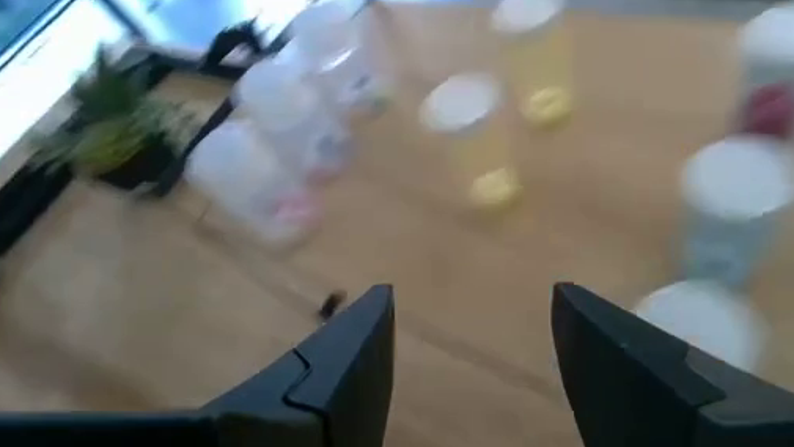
The side of the gripper that the white cap located at <742, 178> is on is the right.
Projected onto the approach axis, the distance from the fingertips to the white cap located at <742, 178> comes to four centimetres.
To face the white cap located at <742, 178> head-on, the arm should shift in its camera frame up.
